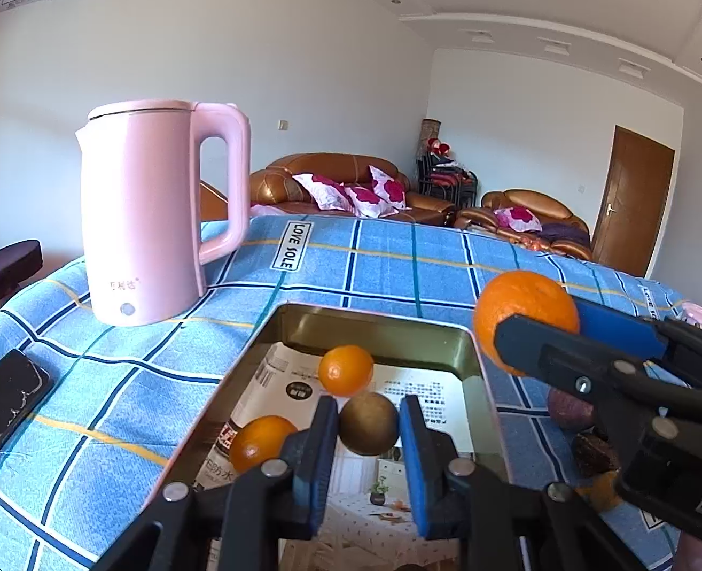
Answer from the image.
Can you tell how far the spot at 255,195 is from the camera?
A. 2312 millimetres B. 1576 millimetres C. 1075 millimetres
A
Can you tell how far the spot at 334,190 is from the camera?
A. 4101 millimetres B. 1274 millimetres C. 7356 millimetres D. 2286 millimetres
D
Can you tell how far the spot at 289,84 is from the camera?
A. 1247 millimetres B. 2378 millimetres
B
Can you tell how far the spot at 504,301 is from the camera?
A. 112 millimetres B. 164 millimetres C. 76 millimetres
A
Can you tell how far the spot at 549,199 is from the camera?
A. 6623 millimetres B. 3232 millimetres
B
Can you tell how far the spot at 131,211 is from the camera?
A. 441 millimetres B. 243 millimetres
B
